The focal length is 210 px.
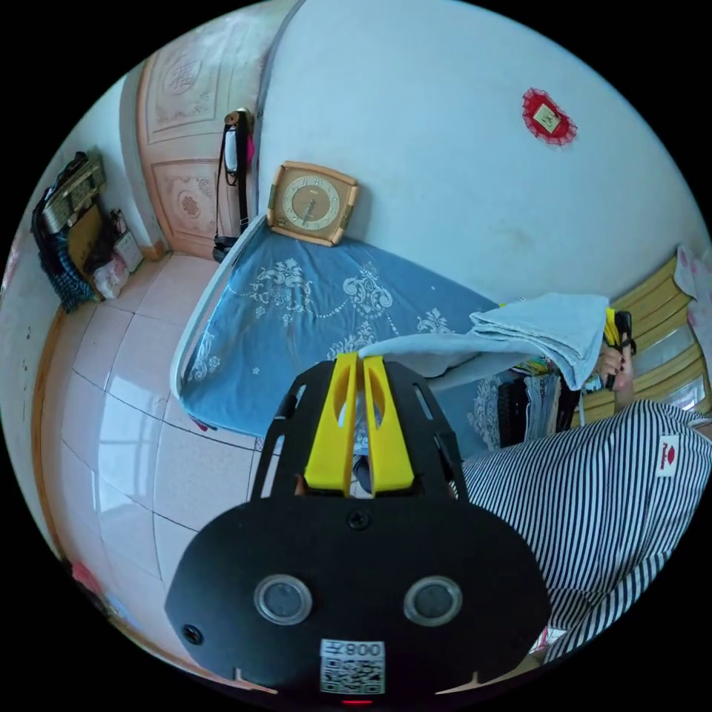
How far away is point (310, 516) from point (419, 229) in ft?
4.27

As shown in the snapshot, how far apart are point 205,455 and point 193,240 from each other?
163.1 centimetres

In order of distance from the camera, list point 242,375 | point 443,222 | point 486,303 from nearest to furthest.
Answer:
point 242,375, point 443,222, point 486,303

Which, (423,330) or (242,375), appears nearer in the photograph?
(242,375)

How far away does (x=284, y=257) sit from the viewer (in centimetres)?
95.3

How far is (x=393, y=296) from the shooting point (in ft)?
3.58

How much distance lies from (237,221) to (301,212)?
0.42m

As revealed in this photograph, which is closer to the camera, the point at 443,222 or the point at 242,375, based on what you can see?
the point at 242,375

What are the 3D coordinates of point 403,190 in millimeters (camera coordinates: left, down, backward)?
(-216, -852, -818)

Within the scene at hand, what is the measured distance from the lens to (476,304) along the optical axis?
1.33 meters

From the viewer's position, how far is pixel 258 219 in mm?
862

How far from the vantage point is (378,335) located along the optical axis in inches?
38.51

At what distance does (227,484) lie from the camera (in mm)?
1048

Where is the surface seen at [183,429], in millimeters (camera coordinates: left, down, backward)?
(1190, 460, -1052)

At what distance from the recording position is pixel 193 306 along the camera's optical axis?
129.4 cm

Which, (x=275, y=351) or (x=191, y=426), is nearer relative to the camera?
(x=275, y=351)

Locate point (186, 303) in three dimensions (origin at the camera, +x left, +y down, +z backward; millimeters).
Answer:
(1400, -463, -1290)

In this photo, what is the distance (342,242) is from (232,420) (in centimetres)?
107.1

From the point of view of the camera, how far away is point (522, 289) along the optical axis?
1.23 m

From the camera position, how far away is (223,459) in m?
1.09

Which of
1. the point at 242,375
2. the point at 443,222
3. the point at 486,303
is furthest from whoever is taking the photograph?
the point at 486,303

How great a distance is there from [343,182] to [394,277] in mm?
588

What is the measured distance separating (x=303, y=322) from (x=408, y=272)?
723mm
